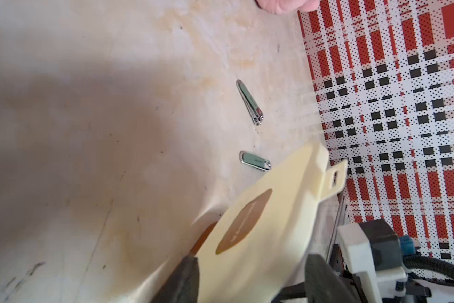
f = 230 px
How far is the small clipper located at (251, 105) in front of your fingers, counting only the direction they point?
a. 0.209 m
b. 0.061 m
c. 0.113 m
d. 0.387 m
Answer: a
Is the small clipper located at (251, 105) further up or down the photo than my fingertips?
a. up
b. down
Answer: a
